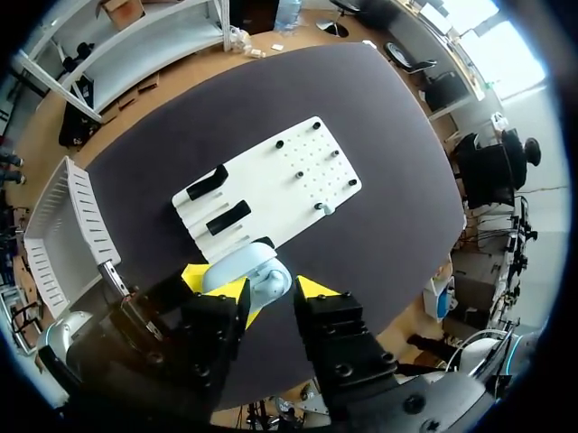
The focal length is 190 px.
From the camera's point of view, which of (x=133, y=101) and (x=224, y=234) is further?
(x=133, y=101)

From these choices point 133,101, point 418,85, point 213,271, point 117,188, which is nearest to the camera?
point 213,271

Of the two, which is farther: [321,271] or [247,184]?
[321,271]

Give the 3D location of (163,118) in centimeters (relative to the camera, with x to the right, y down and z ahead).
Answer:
(-21.4, -17.3, 28.2)

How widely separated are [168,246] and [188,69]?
138.6 cm

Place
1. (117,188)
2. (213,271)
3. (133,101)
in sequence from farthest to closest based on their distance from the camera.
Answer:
(133,101) → (117,188) → (213,271)

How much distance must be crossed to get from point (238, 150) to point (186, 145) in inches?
3.70

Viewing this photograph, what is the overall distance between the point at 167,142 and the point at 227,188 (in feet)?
0.475

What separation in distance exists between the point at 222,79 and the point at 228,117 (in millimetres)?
97

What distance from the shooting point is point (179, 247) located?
11.11 inches

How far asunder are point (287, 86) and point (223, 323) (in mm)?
391

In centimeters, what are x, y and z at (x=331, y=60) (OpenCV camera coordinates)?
(13.1, -36.4, 34.3)

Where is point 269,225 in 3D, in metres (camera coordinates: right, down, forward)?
(-0.013, 0.024, 0.301)

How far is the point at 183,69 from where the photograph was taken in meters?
0.983

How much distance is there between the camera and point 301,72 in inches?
12.91

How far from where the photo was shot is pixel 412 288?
1.174 feet

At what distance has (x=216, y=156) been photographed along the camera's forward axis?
0.974ft

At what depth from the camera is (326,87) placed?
0.336 m

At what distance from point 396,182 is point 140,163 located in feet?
1.684

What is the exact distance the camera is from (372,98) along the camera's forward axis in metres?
0.355

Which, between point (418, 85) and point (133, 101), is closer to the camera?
point (133, 101)

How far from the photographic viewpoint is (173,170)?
284mm

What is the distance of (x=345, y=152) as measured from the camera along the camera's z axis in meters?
0.334
